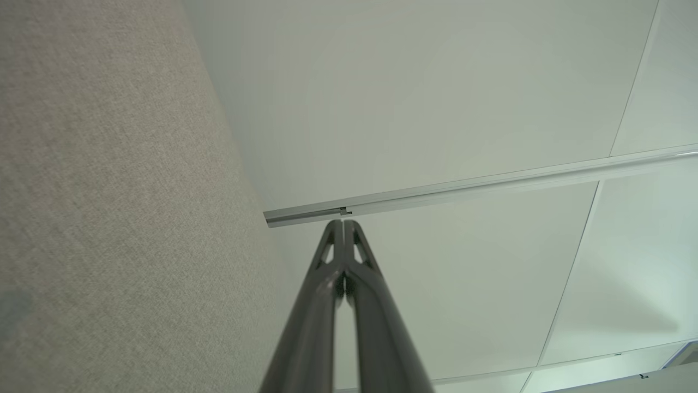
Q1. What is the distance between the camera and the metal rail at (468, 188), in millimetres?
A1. Somewhere near 764 mm.

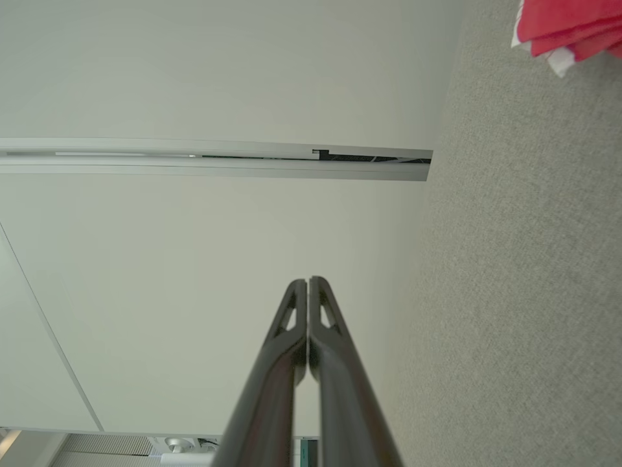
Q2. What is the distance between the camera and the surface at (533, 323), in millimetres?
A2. Somewhere near 175 mm.

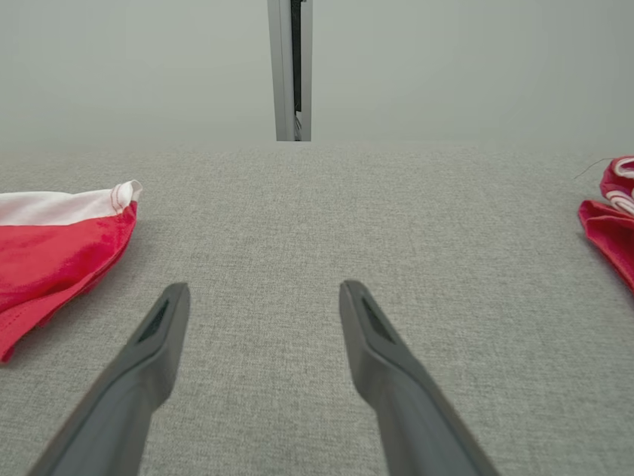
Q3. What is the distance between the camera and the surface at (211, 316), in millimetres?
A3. Somewhere near 191 mm.

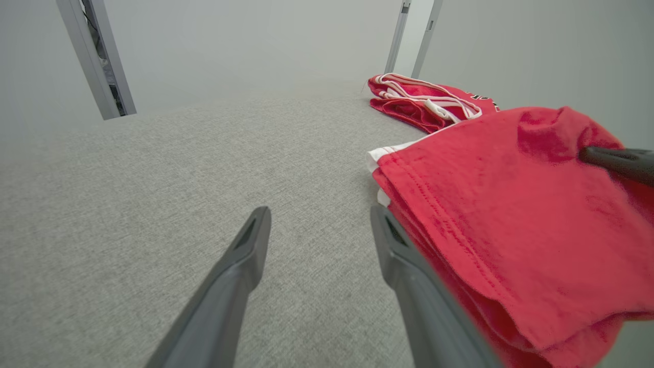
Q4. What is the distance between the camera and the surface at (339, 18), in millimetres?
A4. Somewhere near 791 mm.

